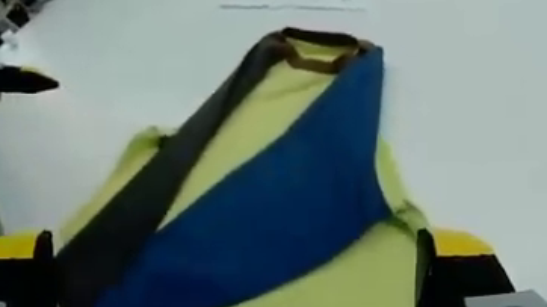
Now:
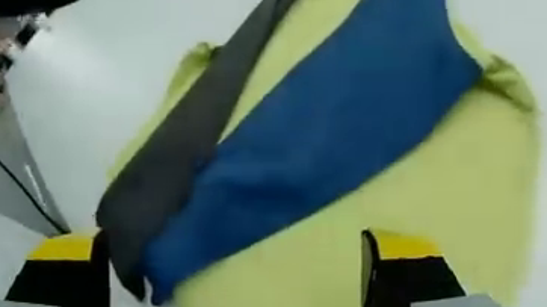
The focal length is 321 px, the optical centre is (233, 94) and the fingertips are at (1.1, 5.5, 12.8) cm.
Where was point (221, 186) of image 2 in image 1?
[157, 270]
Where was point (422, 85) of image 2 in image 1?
[336, 214]
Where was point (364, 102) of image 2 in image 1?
[285, 220]
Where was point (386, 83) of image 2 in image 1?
[306, 206]
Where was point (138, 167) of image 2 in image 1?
[86, 236]
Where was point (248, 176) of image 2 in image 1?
[180, 265]
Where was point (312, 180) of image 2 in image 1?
[231, 281]
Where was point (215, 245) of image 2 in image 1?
out of view
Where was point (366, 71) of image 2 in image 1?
[291, 192]
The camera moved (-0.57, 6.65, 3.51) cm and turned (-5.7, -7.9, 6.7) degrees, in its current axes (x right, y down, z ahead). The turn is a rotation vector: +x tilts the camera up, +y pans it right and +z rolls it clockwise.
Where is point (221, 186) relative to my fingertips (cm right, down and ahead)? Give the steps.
Match in image 1: (157, 270)
Lens distortion: too large to triangulate
Depth by eye ≈ 21.8 cm
Right of the camera ≈ -0.9 cm
Down from the camera ≈ 6.4 cm
From the fingertips = (right, down, depth) - fingertips = (-0.9, 6.4, 21.8) - (1.1, 5.5, 12.8) = (-2.0, 0.9, 9.0) cm
Would the fingertips close on that exact spot? no
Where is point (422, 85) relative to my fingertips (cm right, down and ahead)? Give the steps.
Match in image 1: (336, 214)
Lens distortion: too large to triangulate
Depth by eye ≈ 19.1 cm
Right of the camera ≈ 12.8 cm
Down from the camera ≈ -0.6 cm
From the fingertips = (right, down, depth) - fingertips = (12.8, -0.6, 19.1) - (1.1, 5.5, 12.8) = (11.7, -6.1, 6.3) cm
Would the fingertips close on that exact spot? no
